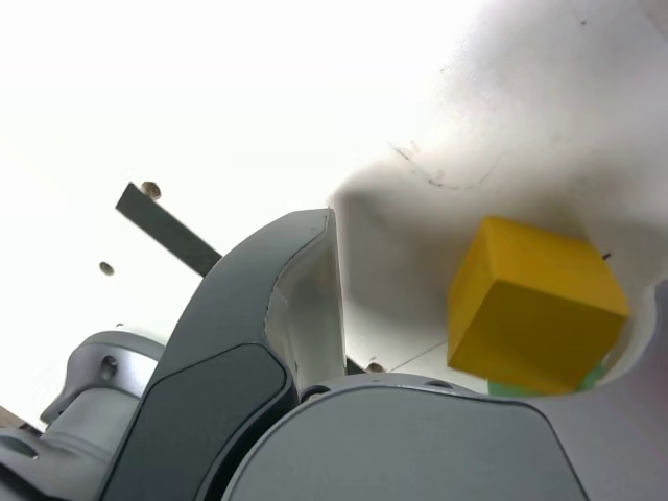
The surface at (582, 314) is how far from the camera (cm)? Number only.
11.3
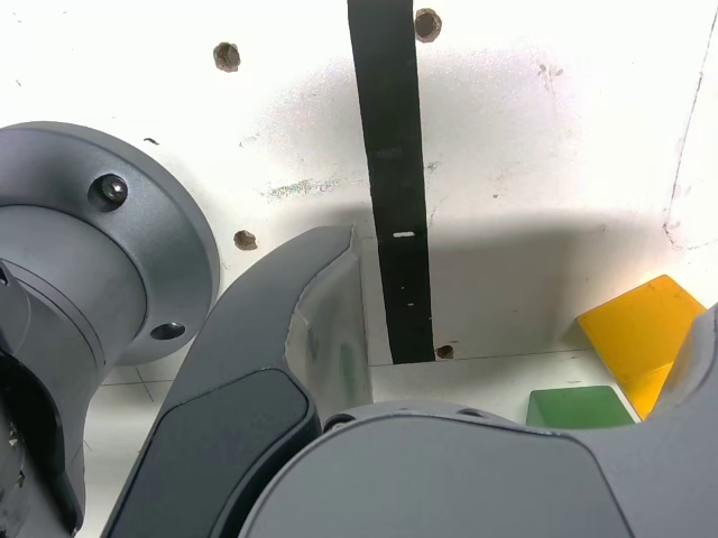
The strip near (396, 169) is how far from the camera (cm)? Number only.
15.8
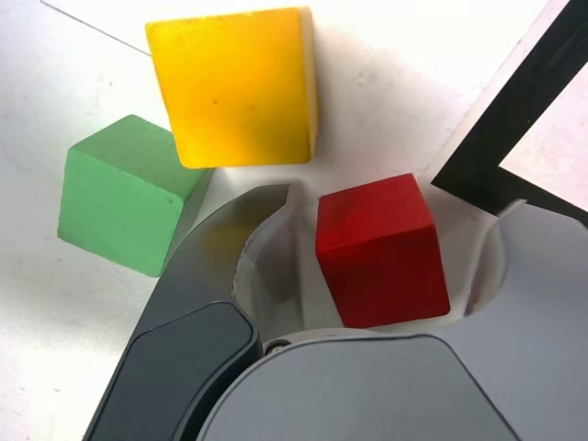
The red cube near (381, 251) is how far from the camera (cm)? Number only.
11.7
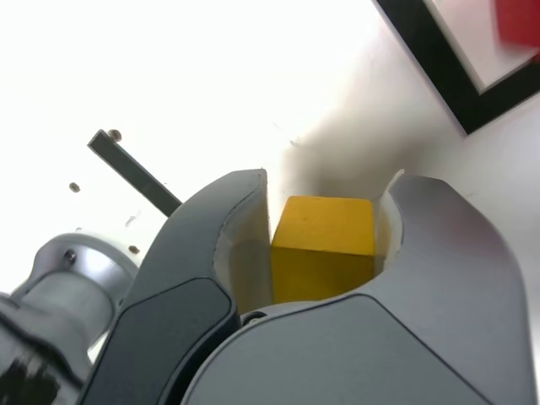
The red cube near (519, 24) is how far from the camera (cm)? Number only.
15.1
